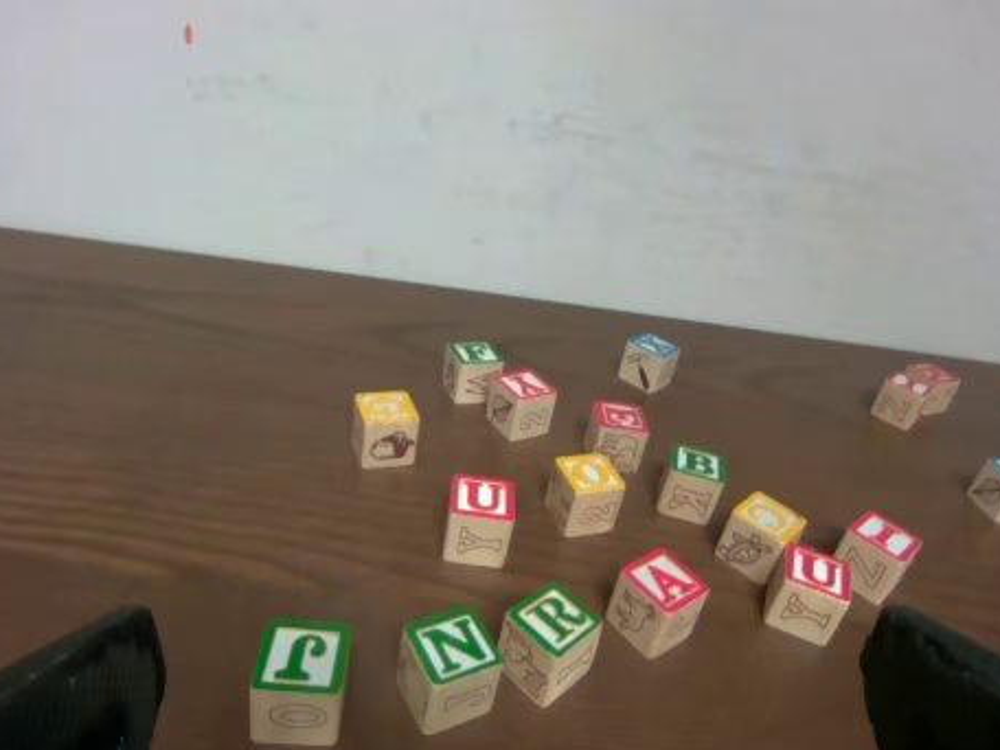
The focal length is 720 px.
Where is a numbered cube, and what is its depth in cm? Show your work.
Position in the image: (299, 669)
Edge pixels: (291, 744), (305, 622)
Size in the image = √((305 - 291)² + (744 - 622)²) = 123 px
Actual size ≈ 4.1 cm
Depth = focal length · actual size / size in the image = 720 · 4.1 / 123 = 24.0 cm
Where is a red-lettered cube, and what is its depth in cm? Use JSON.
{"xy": [880, 547], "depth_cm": 35.4}
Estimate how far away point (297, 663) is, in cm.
24.3
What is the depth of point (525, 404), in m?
0.421
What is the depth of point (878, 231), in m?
0.612
